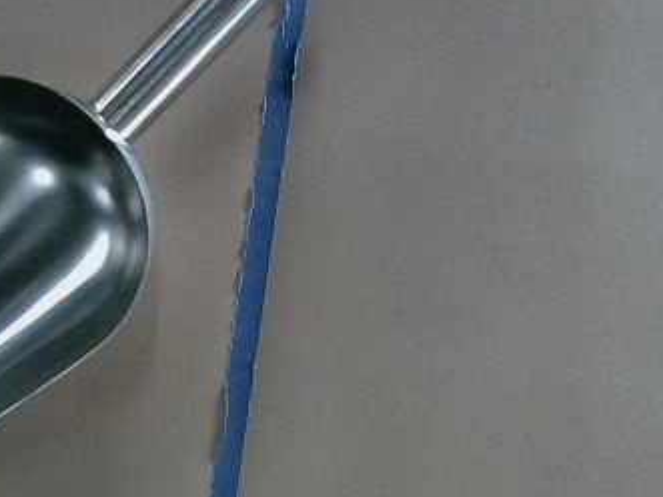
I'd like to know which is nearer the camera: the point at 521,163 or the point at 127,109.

the point at 127,109

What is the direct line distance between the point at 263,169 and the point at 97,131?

70 mm

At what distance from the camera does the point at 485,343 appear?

342 mm

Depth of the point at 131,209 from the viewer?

299 mm

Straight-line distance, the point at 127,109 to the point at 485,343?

153 mm

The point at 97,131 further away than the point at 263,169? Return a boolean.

false

